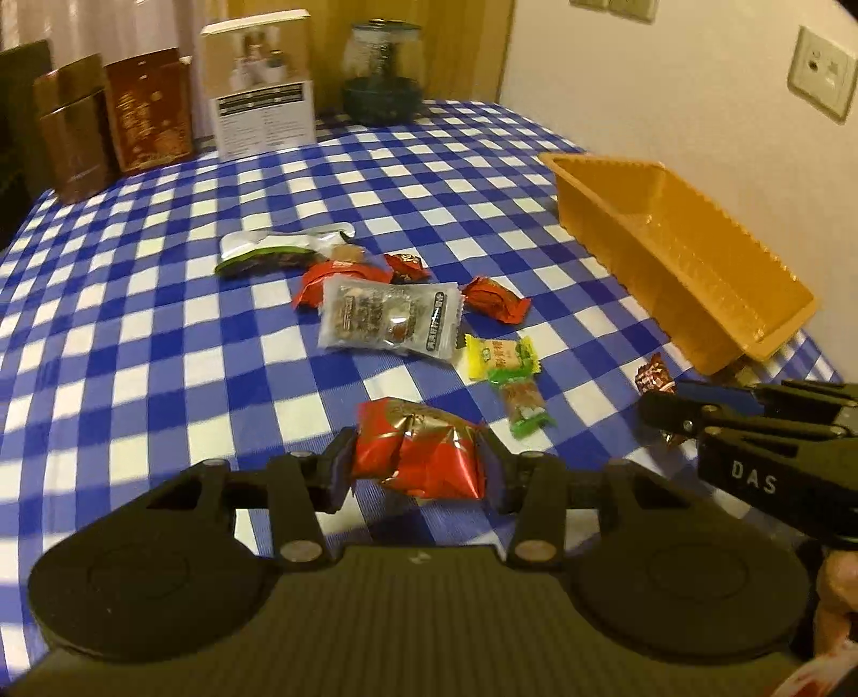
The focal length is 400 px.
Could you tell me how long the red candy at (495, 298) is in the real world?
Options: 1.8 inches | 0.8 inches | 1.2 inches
1.8 inches
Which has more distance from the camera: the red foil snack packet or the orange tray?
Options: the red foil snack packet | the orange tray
the orange tray
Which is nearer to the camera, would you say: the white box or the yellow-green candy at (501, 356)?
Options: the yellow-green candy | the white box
the yellow-green candy
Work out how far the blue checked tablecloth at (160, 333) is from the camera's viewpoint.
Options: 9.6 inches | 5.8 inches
9.6 inches
